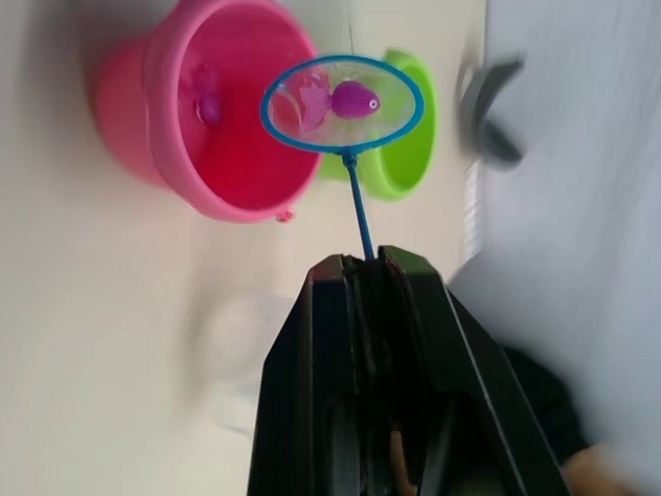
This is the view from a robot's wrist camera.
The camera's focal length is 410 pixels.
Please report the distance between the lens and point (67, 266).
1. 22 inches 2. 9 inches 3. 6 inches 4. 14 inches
2.
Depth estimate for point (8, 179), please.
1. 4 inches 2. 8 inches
2.
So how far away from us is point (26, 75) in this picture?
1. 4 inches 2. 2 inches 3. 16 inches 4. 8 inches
4.
